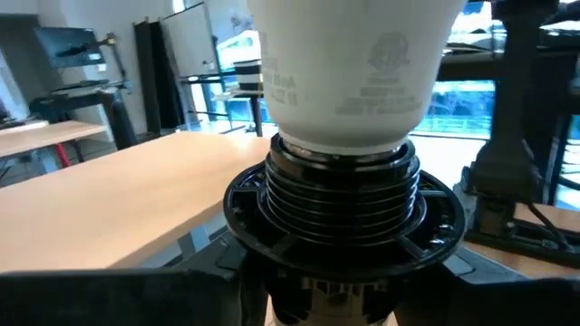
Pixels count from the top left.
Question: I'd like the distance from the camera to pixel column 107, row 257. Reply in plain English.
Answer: The distance from the camera to pixel column 107, row 257 is 46 cm.

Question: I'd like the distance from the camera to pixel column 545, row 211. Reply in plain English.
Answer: The distance from the camera to pixel column 545, row 211 is 53 cm.

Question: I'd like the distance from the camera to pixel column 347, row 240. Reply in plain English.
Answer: The distance from the camera to pixel column 347, row 240 is 7 cm.

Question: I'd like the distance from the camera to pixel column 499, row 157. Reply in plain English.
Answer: The distance from the camera to pixel column 499, row 157 is 44 cm.

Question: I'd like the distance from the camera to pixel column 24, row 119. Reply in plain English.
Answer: The distance from the camera to pixel column 24, row 119 is 230 cm.

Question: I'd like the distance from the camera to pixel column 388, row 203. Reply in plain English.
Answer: The distance from the camera to pixel column 388, row 203 is 7 cm.

